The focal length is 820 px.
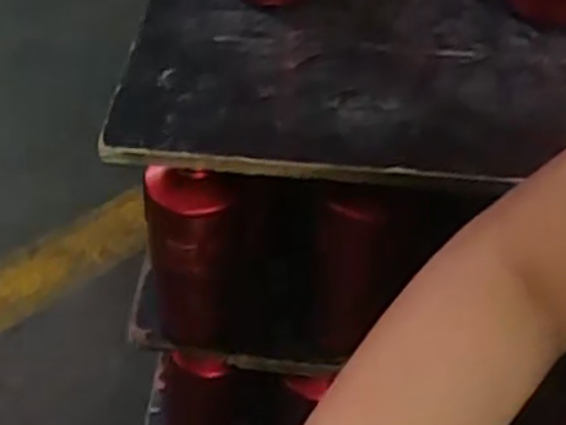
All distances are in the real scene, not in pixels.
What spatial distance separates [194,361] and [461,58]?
0.370 metres

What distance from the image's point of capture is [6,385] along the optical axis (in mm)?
1157

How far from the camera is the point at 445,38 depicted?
72.3 cm

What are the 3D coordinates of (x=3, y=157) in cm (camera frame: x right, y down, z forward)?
(-47.6, -9.4, 135.7)

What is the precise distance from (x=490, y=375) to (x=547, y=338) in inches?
1.18

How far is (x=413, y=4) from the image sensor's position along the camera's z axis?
766mm

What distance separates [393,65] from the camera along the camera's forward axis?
695 mm

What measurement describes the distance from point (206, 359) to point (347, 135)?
29.0 centimetres

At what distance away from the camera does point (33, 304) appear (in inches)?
49.60

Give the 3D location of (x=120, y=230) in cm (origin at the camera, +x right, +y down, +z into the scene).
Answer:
(-26.4, 3.0, 130.8)

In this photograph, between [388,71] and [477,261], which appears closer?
[477,261]

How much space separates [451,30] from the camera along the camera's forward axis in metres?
0.730

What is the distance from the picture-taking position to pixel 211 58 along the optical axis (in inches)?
27.25

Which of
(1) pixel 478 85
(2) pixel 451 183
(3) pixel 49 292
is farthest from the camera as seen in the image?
(3) pixel 49 292

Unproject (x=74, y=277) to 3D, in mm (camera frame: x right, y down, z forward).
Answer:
(-335, 104, 1280)

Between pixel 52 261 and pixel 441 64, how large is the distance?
2.585ft

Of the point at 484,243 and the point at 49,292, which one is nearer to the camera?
the point at 484,243

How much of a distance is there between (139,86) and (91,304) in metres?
0.686

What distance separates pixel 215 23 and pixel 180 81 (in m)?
0.092

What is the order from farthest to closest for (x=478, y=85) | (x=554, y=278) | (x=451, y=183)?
1. (x=478, y=85)
2. (x=451, y=183)
3. (x=554, y=278)

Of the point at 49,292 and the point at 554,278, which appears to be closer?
the point at 554,278

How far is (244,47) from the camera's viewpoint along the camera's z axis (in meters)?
0.700

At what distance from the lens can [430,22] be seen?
741mm
